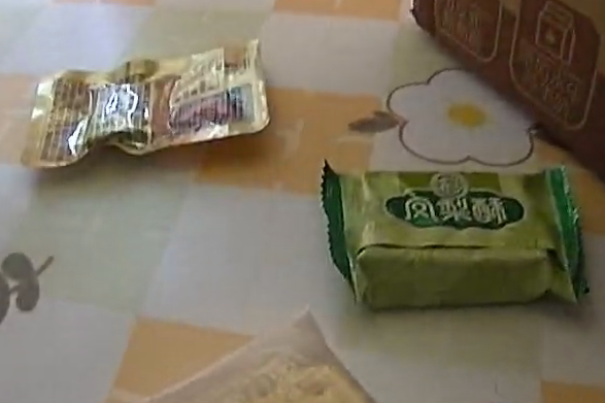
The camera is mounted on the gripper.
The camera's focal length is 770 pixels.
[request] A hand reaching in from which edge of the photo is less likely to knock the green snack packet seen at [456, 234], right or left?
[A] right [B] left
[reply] B
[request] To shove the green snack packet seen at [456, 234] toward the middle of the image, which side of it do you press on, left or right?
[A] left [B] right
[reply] B
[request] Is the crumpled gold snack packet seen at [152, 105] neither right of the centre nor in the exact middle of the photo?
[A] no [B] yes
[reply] B
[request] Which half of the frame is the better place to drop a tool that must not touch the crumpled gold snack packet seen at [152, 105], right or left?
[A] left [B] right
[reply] B
